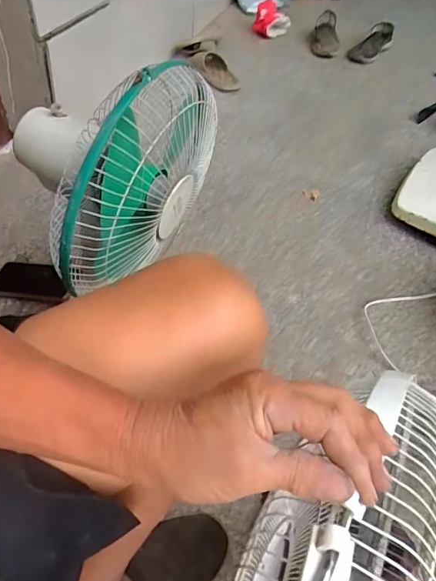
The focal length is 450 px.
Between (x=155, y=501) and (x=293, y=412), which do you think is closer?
(x=293, y=412)

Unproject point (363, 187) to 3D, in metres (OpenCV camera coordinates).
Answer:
(0.351, -0.249, 1.096)

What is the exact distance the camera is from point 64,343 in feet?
1.001

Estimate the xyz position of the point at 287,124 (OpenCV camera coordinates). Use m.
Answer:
(0.198, -0.471, 1.279)

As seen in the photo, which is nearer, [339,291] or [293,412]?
[293,412]

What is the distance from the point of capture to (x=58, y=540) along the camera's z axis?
0.303 meters

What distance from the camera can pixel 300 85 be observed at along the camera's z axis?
4.486 feet

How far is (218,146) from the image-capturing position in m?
1.171

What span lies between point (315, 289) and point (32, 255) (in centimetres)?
57.1

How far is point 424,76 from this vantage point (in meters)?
1.425

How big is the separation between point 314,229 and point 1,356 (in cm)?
84.7

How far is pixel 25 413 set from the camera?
248 millimetres

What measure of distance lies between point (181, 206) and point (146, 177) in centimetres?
10.1

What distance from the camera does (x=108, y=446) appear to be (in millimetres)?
245

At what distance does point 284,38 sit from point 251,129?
55.2 centimetres

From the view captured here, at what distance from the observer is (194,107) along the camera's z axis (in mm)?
511

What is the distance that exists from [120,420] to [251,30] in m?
1.663

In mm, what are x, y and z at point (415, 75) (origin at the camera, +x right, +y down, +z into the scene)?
(622, -676, 1427)

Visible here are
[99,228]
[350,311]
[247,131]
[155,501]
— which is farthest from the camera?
[247,131]

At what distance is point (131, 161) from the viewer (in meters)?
0.464

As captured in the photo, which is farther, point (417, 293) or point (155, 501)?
point (417, 293)

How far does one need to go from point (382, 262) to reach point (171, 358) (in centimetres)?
73.6

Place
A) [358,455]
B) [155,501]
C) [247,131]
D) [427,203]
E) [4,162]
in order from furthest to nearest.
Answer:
[247,131]
[4,162]
[427,203]
[155,501]
[358,455]
